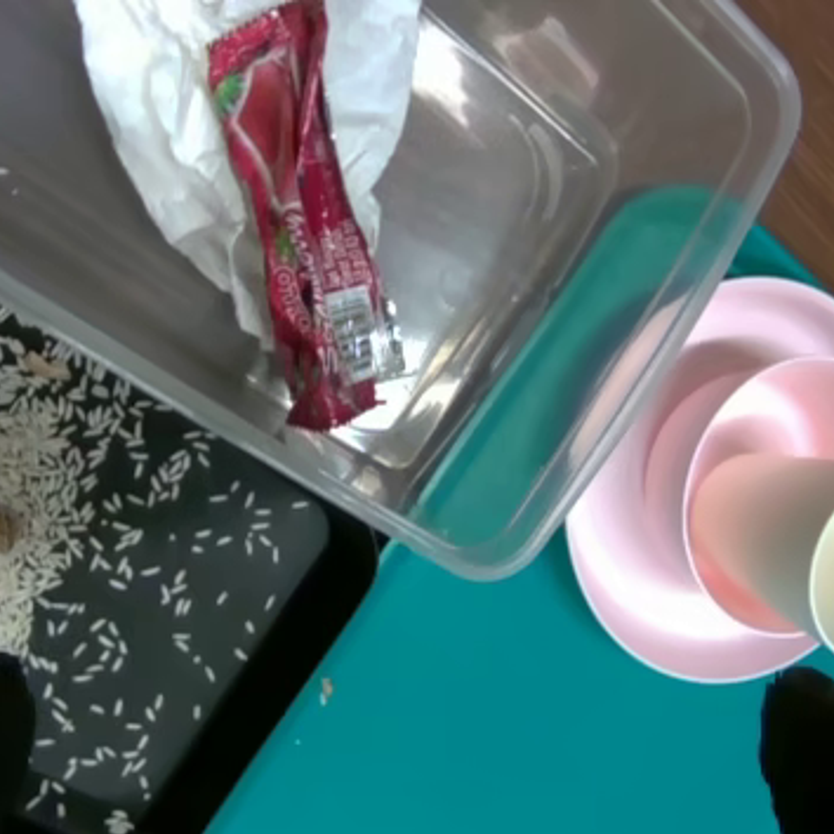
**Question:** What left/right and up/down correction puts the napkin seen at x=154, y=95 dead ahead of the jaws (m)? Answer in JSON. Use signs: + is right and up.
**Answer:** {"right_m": -0.079, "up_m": 0.060}

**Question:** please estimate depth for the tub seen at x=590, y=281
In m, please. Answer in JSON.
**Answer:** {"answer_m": 0.311}

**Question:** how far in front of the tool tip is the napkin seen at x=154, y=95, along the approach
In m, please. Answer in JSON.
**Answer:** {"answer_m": 0.195}

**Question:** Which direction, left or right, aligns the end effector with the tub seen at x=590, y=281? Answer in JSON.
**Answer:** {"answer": "right"}

